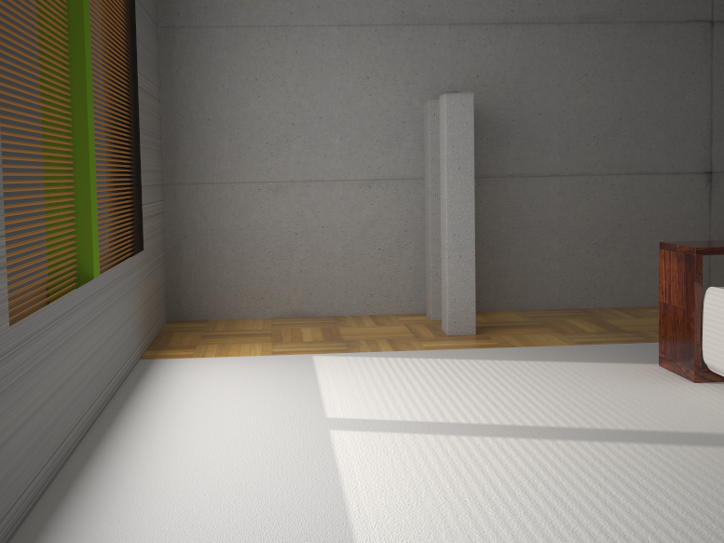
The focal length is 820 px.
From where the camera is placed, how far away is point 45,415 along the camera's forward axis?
9.87ft

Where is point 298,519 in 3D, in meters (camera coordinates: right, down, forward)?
(-0.21, 0.82, 2.77)

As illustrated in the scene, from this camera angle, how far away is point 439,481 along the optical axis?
10.1 feet

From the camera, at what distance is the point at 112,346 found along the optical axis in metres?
4.28

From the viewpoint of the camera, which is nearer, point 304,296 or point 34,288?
point 34,288

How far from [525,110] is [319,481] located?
4361mm

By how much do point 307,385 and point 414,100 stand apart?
2.93 m

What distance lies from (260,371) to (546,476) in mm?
2117

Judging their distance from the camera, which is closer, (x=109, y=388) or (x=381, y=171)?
(x=109, y=388)

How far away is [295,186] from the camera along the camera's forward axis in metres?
6.51

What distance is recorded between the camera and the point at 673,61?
6.72 m

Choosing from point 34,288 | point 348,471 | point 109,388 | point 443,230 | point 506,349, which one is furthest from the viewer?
point 443,230

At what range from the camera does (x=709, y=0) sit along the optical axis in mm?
6696

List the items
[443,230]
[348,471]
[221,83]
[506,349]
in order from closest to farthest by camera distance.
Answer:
[348,471]
[506,349]
[443,230]
[221,83]

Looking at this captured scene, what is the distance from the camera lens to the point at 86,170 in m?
3.80

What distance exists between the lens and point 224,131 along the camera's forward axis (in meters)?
6.39

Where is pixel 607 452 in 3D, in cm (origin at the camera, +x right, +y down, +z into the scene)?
(99, 72, 341)

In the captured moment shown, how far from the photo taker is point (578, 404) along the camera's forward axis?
13.4ft

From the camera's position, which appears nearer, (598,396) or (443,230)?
(598,396)

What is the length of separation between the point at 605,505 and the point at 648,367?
6.98ft

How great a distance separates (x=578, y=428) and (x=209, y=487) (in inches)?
65.1

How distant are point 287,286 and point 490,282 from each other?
1.65 m

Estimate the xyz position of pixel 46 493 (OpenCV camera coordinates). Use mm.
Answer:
(-1151, 807, 2991)
